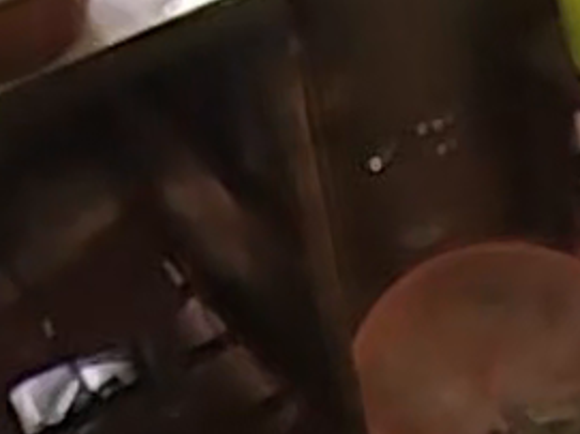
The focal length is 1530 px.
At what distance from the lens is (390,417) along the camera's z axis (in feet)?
5.975

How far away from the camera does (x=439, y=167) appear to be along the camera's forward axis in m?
1.809

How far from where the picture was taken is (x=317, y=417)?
1833mm

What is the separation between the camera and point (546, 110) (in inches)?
71.43

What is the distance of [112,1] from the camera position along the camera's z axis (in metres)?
1.362

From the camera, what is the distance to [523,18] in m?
1.743

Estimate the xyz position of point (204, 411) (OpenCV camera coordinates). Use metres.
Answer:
(-0.101, 0.234, 1.866)

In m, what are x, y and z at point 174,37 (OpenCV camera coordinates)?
(-0.101, -0.158, 1.352)

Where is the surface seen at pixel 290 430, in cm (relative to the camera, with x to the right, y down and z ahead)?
(0.1, 25.5, 184.1)

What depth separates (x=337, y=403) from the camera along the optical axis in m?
1.833

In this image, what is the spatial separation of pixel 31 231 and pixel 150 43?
39.4cm

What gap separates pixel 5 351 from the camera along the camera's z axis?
1.605m

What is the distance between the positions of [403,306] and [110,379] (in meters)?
0.471

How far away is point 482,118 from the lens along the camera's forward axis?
1.794 meters

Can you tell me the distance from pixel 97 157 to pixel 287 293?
0.335m

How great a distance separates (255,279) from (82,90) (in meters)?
0.481
